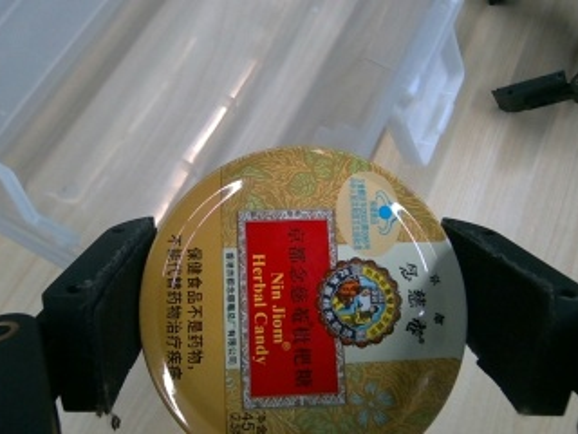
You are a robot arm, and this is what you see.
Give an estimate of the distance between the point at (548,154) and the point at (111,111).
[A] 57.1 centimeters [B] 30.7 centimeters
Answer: [B] 30.7 centimeters
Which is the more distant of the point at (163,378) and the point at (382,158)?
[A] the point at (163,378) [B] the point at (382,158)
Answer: [B] the point at (382,158)
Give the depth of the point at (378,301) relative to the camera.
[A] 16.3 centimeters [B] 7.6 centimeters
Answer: [B] 7.6 centimeters
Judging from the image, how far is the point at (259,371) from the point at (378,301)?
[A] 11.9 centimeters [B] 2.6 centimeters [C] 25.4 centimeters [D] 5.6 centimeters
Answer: [B] 2.6 centimeters
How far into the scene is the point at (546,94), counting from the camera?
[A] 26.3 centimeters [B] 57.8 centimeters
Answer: [A] 26.3 centimeters
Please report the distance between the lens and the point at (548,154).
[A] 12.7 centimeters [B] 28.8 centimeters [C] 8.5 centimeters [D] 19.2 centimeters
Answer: [B] 28.8 centimeters
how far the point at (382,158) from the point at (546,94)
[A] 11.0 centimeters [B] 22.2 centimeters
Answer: [A] 11.0 centimeters
